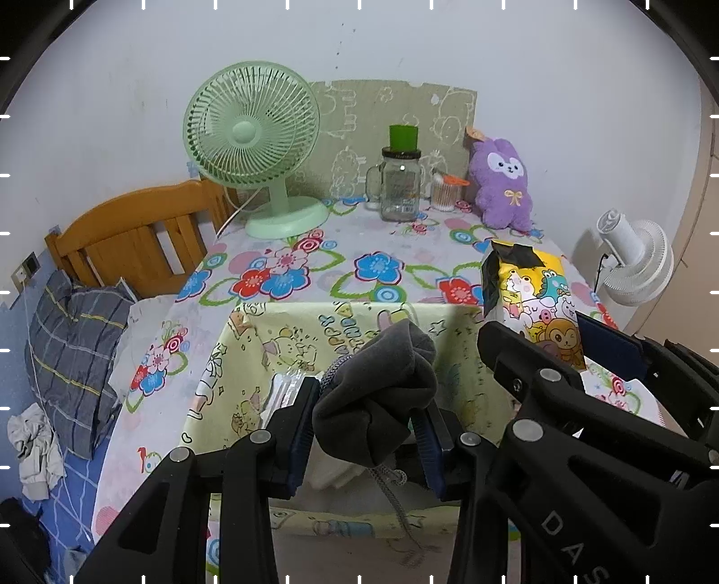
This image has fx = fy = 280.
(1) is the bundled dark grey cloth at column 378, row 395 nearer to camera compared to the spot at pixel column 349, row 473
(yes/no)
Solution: yes
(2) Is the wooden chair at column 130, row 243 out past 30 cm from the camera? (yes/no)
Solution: yes
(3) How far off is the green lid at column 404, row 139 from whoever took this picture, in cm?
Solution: 40.7 cm or so.
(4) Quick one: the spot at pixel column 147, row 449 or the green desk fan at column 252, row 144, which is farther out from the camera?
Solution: The green desk fan at column 252, row 144, by depth.
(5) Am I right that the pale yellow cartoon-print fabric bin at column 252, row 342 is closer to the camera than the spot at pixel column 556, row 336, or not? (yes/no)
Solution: no
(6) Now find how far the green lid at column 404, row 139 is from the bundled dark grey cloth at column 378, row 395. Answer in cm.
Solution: Estimated: 46.4 cm.
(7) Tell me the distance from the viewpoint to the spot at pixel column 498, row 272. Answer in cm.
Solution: That's 12.5 cm.
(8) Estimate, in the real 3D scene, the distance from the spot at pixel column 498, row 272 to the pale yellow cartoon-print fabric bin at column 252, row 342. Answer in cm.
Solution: 18.7 cm
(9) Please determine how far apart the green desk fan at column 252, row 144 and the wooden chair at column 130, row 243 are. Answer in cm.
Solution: Roughly 61.9 cm in a straight line.
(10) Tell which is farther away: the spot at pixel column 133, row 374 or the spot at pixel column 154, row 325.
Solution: Probably the spot at pixel column 154, row 325.
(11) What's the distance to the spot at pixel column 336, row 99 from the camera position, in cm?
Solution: Depth: 44.9 cm.
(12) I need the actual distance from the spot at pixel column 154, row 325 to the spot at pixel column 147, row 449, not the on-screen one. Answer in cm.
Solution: Best guess: 33.5 cm.
